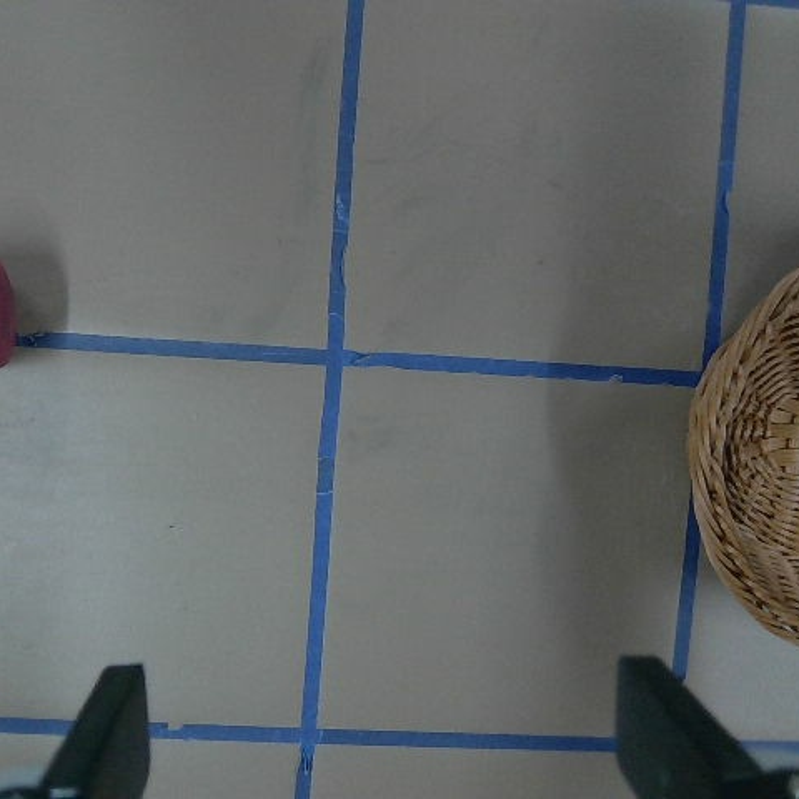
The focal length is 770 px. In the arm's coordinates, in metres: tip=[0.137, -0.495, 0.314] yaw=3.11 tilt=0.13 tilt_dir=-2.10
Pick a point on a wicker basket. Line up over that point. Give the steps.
Wicker basket: at (769, 411)
Going straight down, the gripper lands at: (311, 493)
Offset right in the picture ≈ 0.283 m
Offset up in the picture ≈ 0.043 m
Picture right, in the arm's axes = (cos(yaw), sin(yaw)) = (cos(3.11), sin(3.11)) = (-1.000, 0.032)
Picture up, in the arm's axes = (-sin(yaw), cos(yaw)) = (-0.032, -1.000)
Move = offset right × picture right + offset up × picture up = 0.283 × (-1.000, 0.032) + 0.043 × (-0.032, -1.000) = (-0.284, -0.034) m
Target = tip + move = (0.137, -0.495) + (-0.284, -0.034) = (-0.147, -0.529) m
Length of the move = √((-0.284)² + (-0.034)²) = 0.286 m
Lined up to begin with (within 0.02 m)? 0.286 ≥ 0.02, so no
